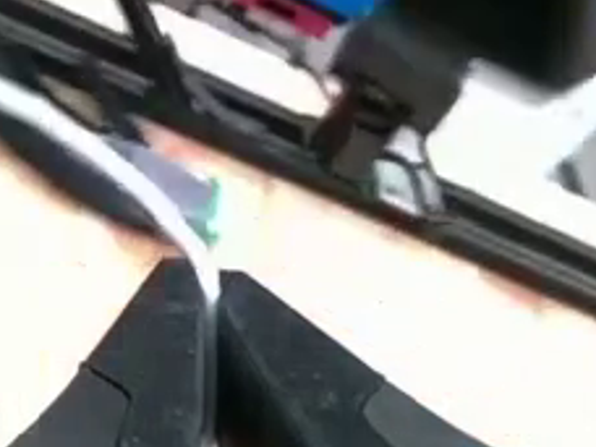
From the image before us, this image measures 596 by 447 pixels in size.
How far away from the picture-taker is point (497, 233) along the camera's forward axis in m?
0.730

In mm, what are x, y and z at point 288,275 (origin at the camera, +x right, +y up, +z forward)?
(-9, -34, 579)

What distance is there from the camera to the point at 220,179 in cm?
61.7

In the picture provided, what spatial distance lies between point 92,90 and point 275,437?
548mm

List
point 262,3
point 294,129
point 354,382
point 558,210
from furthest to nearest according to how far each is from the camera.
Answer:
point 262,3, point 558,210, point 294,129, point 354,382

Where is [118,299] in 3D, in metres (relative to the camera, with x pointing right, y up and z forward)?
(-0.104, -0.044, 0.485)

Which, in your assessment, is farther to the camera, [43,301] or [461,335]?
[461,335]

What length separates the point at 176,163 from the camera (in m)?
0.547

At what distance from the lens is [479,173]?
807 mm

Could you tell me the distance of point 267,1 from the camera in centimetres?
206.8

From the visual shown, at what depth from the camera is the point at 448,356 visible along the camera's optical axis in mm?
604

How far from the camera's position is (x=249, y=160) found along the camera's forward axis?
645 millimetres

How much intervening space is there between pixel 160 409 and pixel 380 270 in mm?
572

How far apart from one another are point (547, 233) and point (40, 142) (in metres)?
0.444

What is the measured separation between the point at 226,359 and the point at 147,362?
0.015 meters

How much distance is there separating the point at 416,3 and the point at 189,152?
0.513 meters

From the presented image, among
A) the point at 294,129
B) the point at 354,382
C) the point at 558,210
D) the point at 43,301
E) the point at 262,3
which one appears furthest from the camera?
the point at 262,3

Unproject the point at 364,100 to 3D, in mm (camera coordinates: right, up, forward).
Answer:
(46, 90, 634)

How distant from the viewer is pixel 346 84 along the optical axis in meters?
0.641

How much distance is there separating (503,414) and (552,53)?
0.511 metres

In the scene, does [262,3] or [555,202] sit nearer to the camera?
[555,202]

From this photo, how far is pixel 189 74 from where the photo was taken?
62.7 centimetres

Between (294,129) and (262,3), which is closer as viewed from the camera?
(294,129)
